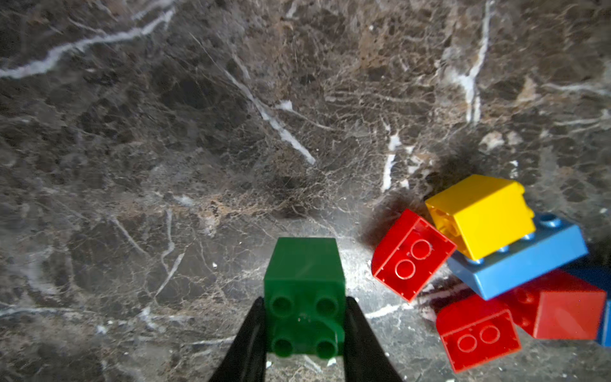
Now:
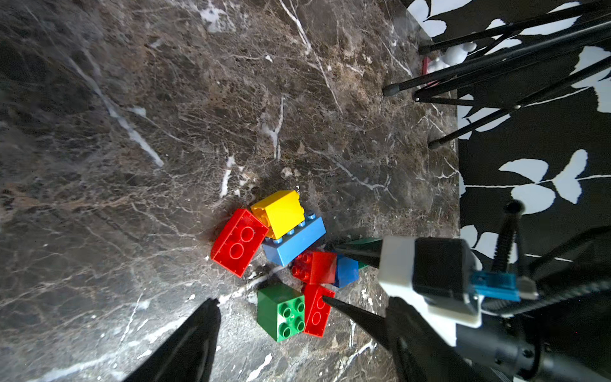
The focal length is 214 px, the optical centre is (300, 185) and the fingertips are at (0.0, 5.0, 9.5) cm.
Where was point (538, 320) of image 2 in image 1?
out of view
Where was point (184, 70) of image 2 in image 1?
[325, 30]
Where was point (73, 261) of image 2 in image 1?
[258, 256]
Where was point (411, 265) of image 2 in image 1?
out of view
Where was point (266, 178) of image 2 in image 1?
[451, 157]
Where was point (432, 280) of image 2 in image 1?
out of view
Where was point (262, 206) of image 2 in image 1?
[448, 208]
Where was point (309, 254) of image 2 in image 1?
[533, 291]
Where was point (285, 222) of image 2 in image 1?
[492, 235]
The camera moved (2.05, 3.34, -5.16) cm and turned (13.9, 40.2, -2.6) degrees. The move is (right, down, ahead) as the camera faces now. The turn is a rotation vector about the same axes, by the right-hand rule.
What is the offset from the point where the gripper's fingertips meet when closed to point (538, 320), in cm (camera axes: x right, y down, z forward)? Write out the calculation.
In image 1: out of view, so can't triangulate
Estimated depth ≈ 15.2 cm
Right of the camera ≈ 17.0 cm
Down from the camera ≈ 9.0 cm
From the fingertips = (right, down, depth) - fingertips = (17.0, 9.0, 15.2) - (0.0, 5.0, 9.5) = (17.0, 4.0, 5.7) cm
Between the fingers? no
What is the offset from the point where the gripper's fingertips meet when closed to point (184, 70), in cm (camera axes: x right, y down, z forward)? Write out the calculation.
In image 1: (325, 30)
Lens distortion: small
Without the rotation = (325, 30) rotated by (-13.9, -40.2, 2.6) degrees = (173, 80)
Disparity in x = 173 - 184 = -11 px
Pixels from centre = 173 - 300 = -127 px
Depth = (focal length · move right - pixels from centre · move ahead) / disparity = (214 · 2.05 - (-127) · (-5.16)) / (-11) = (438.7 - 655.32) / (-11) = -216.62 / (-11) = 19.7 cm
Right of the camera ≈ -10.7 cm
Down from the camera ≈ -10.0 cm
From the fingertips = (right, down, depth) - fingertips = (-10.7, -10.0, 19.7) - (0.0, 5.0, 9.5) = (-10.7, -15.0, 10.2) cm
Between the fingers? no
